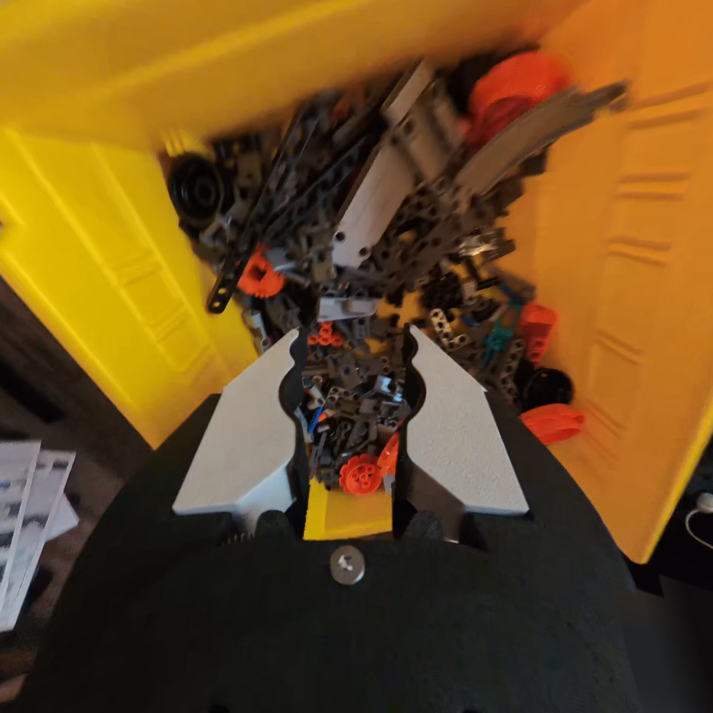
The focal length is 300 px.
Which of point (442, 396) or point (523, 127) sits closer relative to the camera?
point (442, 396)

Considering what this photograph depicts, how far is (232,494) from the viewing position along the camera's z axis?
0.213ft

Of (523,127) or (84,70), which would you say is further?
(523,127)

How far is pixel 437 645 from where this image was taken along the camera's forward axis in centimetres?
4.2

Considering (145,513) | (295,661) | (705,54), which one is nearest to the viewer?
(295,661)

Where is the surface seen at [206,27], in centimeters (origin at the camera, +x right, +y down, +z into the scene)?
(-3.6, -7.8, 7.1)

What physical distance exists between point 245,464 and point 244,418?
0.052ft

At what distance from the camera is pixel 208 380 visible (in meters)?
0.145

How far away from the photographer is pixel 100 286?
0.337 feet

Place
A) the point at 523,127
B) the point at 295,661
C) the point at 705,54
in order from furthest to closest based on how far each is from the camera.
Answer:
the point at 523,127 → the point at 705,54 → the point at 295,661

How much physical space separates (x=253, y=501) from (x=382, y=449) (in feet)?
0.594

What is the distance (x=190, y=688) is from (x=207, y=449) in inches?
1.74

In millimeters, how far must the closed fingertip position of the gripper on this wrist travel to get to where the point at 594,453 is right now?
166

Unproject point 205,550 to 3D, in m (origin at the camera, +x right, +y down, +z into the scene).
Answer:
(-0.028, 0.036, 0.056)

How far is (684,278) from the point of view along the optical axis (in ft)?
0.359

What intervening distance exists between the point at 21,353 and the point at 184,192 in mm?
1330

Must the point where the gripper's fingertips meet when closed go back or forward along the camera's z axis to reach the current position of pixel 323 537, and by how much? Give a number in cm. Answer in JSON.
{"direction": "forward", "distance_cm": 9.0}

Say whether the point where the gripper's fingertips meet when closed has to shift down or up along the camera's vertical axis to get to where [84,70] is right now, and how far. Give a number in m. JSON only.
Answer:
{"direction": "up", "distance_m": 0.055}

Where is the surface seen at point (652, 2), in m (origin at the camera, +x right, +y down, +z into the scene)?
(0.093, -0.111, 0.094)

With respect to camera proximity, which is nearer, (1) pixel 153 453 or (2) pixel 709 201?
(1) pixel 153 453

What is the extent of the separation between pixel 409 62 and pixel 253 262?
0.109 m

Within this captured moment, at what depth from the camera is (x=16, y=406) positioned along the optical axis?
1087mm

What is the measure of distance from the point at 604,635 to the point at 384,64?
0.566 feet

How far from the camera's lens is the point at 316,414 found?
22.8 cm

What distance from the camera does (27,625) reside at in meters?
2.028

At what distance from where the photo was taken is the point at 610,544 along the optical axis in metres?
0.056

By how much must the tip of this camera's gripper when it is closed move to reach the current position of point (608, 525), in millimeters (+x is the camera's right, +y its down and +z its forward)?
(162, 123, 39)
